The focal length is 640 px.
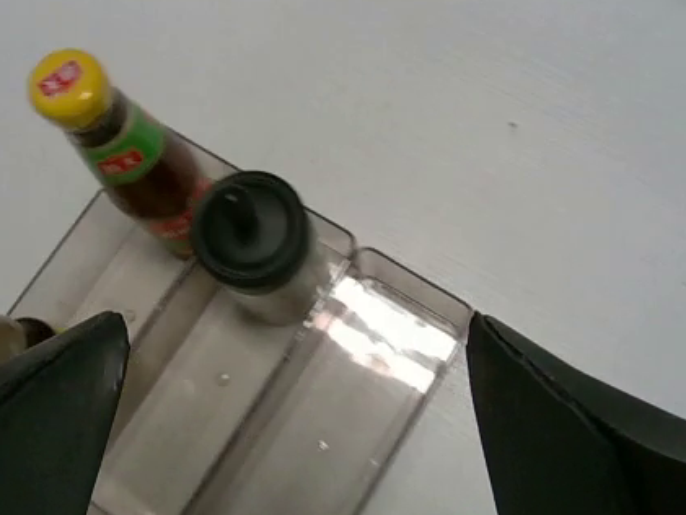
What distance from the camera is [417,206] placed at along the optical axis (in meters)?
0.438

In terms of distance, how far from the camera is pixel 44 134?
47.4 cm

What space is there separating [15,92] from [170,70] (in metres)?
0.124

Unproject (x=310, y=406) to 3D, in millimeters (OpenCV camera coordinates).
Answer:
(-21, 95, 408)

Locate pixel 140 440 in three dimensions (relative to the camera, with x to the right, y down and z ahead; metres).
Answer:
(-0.131, 0.119, 0.409)

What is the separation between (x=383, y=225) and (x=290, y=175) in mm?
75

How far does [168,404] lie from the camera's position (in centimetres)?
41.4

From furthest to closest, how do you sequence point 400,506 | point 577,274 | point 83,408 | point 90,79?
point 577,274 > point 400,506 > point 90,79 > point 83,408

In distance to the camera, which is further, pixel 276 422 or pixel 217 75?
pixel 217 75

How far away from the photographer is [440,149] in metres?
0.448

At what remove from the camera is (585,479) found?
8.4 cm

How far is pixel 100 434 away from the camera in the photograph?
5.19 inches

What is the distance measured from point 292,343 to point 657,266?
242 mm

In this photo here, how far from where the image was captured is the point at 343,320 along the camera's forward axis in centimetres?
42.1

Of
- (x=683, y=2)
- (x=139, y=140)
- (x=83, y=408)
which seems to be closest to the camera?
(x=83, y=408)

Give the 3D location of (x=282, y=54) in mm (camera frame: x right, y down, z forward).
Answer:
(-45, -152, 477)

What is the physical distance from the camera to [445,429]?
399 millimetres

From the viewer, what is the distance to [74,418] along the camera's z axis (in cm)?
11.8

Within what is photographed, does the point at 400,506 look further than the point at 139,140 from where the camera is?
Yes

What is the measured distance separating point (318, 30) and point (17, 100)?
0.239 meters

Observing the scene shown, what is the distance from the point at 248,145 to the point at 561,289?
9.30 inches

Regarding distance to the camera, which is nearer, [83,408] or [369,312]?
[83,408]

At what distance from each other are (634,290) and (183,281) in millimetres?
289
